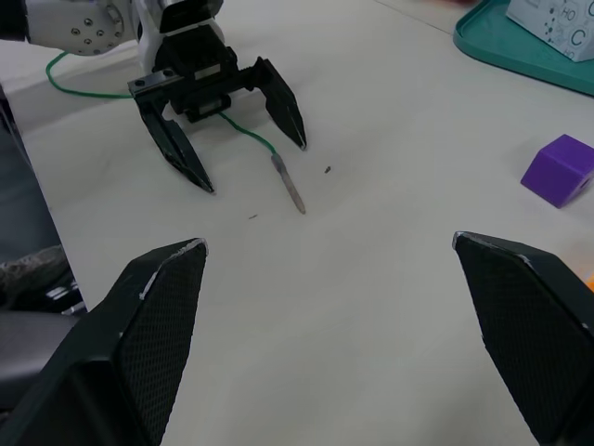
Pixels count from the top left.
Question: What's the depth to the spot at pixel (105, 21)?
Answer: Approximately 294 millimeters.

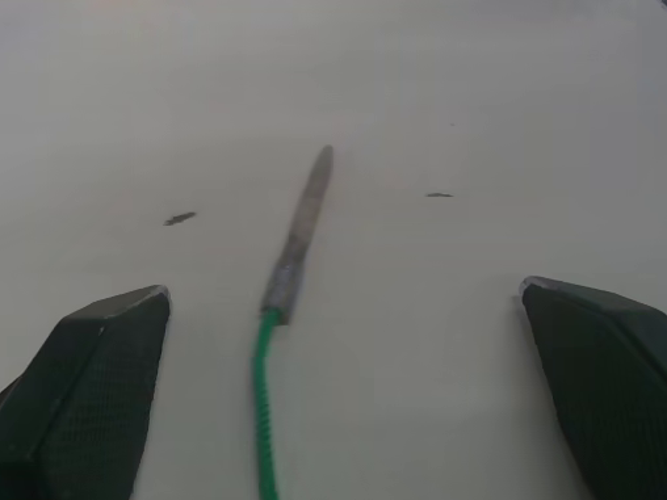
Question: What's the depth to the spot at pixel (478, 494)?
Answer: Approximately 83 millimeters.

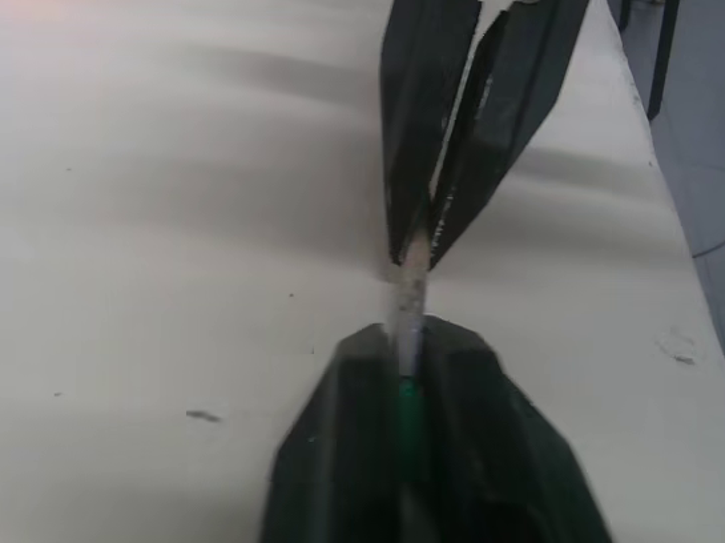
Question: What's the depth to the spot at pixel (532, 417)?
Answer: Approximately 70 millimeters.

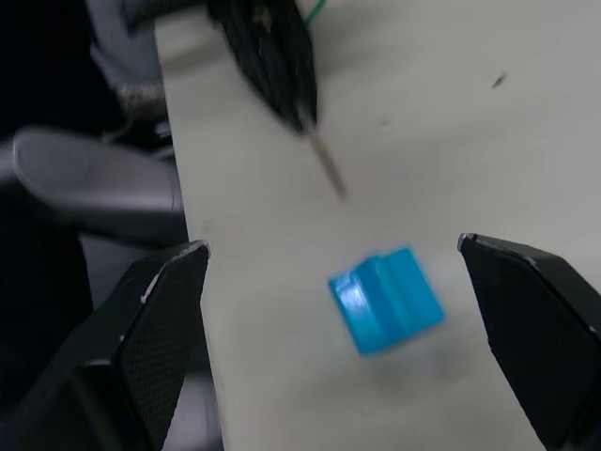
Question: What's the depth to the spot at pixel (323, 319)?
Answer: Approximately 144 millimeters.

